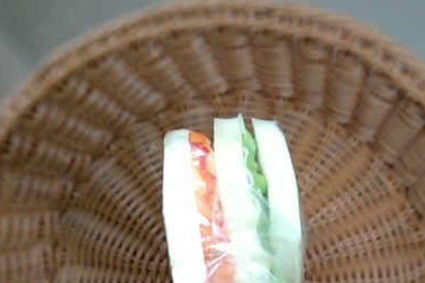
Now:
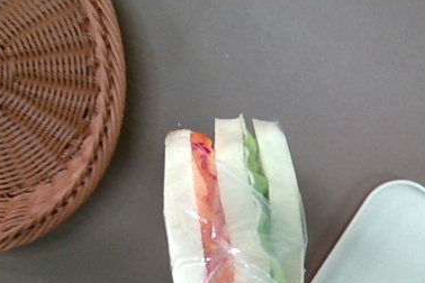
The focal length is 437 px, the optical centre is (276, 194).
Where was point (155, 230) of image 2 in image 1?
out of view
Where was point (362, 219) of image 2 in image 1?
out of view
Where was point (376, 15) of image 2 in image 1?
out of view
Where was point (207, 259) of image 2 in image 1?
moved
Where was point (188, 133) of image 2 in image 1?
moved
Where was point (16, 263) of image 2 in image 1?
out of view
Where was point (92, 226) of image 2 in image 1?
out of view
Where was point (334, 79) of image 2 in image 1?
out of view
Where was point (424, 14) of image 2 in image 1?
out of view
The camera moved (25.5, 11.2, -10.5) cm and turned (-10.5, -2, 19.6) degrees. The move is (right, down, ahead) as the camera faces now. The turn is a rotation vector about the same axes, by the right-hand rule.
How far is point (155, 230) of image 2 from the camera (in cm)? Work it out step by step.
In image 1: out of view, so can't triangulate
Depth ≈ 39.8 cm
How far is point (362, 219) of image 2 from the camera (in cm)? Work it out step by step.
In image 1: out of view, so can't triangulate
Depth ≈ 38.8 cm
